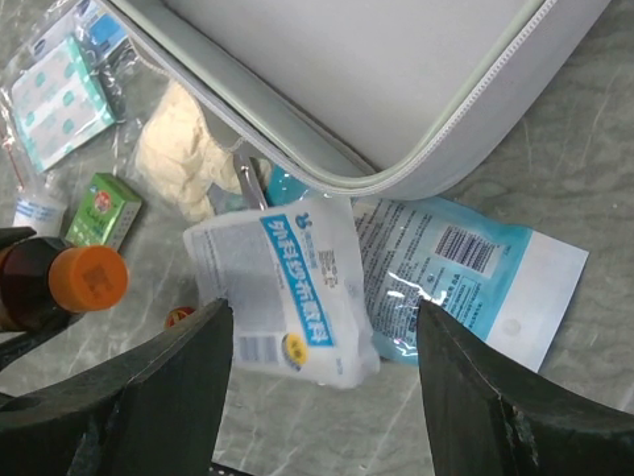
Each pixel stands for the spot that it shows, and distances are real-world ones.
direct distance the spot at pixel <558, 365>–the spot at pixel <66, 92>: 35.3 centimeters
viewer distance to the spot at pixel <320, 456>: 30.6 centimeters
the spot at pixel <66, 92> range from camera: 36.4 centimeters
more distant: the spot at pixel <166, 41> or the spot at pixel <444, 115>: the spot at pixel <166, 41>
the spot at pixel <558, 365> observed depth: 24.8 centimeters
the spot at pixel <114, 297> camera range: 23.2 centimeters
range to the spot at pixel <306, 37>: 29.7 centimeters
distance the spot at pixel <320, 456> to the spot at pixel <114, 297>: 15.7 centimeters
